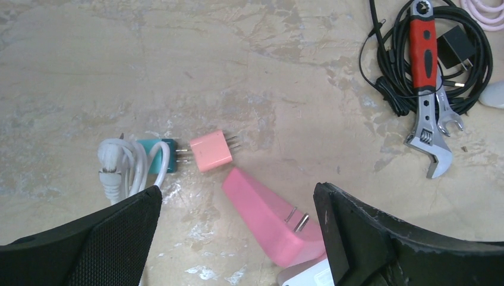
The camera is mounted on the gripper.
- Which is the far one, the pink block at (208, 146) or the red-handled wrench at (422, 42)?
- The red-handled wrench.
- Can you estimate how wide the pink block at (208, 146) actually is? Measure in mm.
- Roughly 41 mm.
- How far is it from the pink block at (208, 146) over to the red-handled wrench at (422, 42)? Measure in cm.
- Roughly 32.8 cm.
